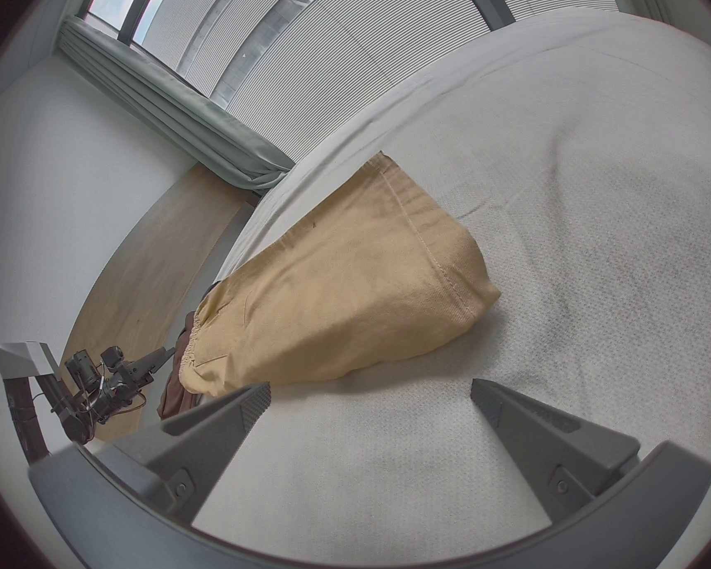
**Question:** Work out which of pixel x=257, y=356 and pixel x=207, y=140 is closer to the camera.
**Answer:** pixel x=257, y=356

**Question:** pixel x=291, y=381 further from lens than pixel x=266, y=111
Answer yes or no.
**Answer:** no

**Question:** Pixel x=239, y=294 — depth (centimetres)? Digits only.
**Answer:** 32.9

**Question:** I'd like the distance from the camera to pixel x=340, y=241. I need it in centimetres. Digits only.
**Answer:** 19.9

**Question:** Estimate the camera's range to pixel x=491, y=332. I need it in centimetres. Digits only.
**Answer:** 8.6

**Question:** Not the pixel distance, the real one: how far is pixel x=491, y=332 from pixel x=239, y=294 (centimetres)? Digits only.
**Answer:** 35.0

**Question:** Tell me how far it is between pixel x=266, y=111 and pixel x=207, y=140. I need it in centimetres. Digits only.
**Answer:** 36.4

